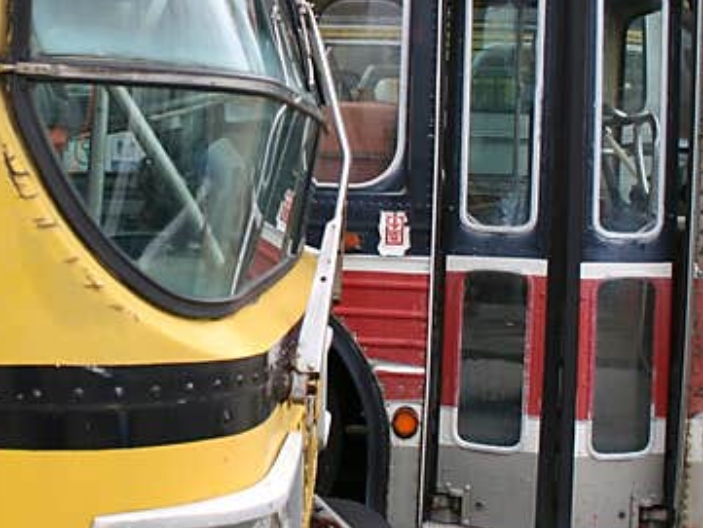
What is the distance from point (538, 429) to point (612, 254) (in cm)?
69

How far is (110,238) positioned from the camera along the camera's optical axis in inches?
74.2

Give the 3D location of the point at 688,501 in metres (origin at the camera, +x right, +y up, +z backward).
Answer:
(1.21, -0.86, -5.03)

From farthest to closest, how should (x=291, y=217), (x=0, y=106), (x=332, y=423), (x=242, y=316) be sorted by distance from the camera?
(x=332, y=423)
(x=291, y=217)
(x=242, y=316)
(x=0, y=106)

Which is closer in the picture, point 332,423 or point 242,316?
point 242,316

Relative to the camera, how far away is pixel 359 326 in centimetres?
492

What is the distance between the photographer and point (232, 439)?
201 cm

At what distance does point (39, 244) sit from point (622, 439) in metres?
3.61

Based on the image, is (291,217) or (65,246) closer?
(65,246)

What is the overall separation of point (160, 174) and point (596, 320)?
3.23 meters

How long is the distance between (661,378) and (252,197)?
3071mm

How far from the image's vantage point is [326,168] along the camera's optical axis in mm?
4630

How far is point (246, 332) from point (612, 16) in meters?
3.17

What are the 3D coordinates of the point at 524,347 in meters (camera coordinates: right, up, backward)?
(0.62, -0.31, -4.98)

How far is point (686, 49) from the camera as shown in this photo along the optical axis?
4.97 meters

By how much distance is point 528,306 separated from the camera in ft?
16.3

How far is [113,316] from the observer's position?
1.85 metres

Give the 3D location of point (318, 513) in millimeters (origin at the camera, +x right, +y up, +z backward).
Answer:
(-96, -697, -3737)

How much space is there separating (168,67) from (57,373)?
0.50 m

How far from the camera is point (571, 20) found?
16.2 feet

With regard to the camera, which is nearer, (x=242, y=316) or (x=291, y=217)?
(x=242, y=316)

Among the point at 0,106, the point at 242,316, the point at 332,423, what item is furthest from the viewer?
the point at 332,423

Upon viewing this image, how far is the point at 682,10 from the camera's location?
196 inches
